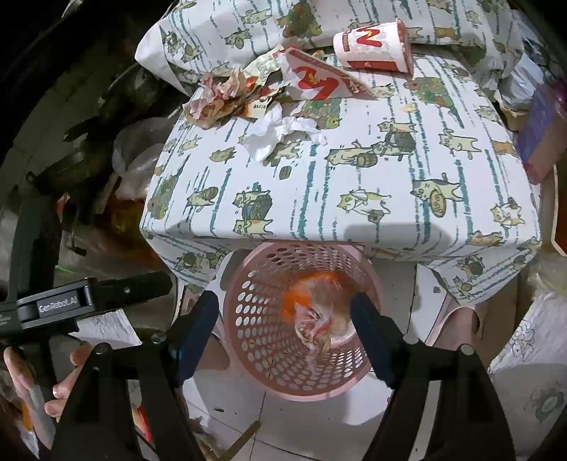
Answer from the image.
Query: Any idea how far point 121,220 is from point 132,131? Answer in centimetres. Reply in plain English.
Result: A straight line from point 121,220 to point 132,131 would be 24.9 centimetres long.
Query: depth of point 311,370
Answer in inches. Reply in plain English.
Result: From the viewpoint of this photo, point 311,370 is 13.2 inches away.
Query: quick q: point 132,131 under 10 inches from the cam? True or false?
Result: false
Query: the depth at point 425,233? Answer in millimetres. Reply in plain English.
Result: Point 425,233 has a depth from the camera of 150 millimetres.
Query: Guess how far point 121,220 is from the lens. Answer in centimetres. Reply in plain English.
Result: In this image, the depth of point 121,220 is roughly 49.6 centimetres.
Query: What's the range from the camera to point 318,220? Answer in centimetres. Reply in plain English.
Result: From where the picture was taken, point 318,220 is about 18.9 centimetres away.
